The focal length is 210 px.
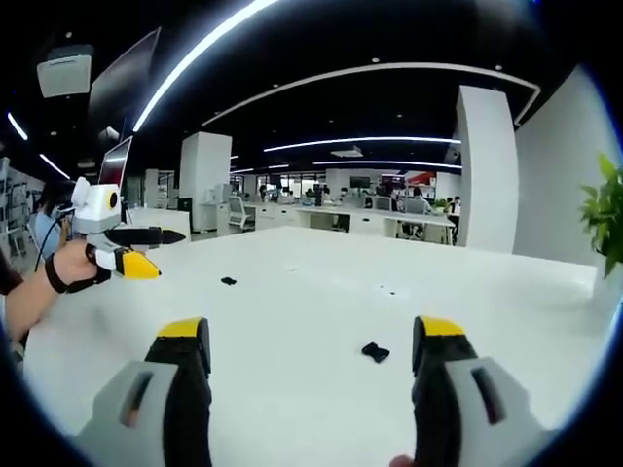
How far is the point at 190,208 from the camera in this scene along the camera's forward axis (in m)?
4.339

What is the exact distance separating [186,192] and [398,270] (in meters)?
5.243

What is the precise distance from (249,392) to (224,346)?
0.256 feet

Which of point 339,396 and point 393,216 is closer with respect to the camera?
point 339,396

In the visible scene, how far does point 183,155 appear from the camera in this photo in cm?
441.9

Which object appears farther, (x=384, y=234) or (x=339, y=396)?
(x=384, y=234)

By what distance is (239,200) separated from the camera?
348.8cm

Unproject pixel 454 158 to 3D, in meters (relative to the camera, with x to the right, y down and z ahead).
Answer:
(3.650, -1.937, 4.042)

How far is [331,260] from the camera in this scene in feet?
1.875

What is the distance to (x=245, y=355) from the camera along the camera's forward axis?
0.197 metres

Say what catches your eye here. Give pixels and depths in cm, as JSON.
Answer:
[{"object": "bench", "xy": [292, 322], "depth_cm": 27.3}]

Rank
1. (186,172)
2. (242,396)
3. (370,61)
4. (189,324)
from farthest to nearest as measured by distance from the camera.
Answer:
1. (186,172)
2. (370,61)
3. (242,396)
4. (189,324)

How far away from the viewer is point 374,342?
0.702 ft

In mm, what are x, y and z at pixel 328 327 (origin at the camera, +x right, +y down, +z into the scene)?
(25, 128, 262)

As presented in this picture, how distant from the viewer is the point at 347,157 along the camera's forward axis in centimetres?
477.9

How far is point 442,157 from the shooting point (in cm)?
423.0

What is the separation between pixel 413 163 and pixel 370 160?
114.9cm

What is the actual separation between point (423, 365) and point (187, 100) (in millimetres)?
4397
